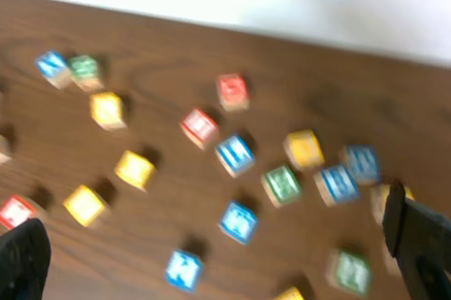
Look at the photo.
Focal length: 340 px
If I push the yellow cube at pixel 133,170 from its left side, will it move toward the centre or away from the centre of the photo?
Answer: toward the centre
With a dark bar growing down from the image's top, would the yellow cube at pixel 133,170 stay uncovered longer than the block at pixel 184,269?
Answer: no
